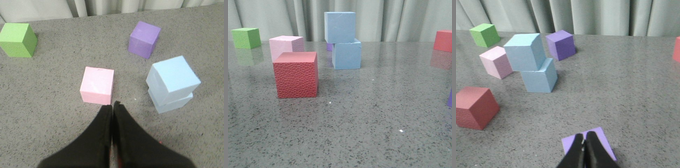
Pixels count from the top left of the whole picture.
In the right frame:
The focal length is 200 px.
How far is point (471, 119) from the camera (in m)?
0.387
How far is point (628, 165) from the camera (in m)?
0.311
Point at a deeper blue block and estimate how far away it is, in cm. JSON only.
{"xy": [540, 77], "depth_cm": 44.7}
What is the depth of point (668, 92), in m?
0.429
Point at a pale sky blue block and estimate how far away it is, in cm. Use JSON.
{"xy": [524, 51], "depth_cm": 41.0}
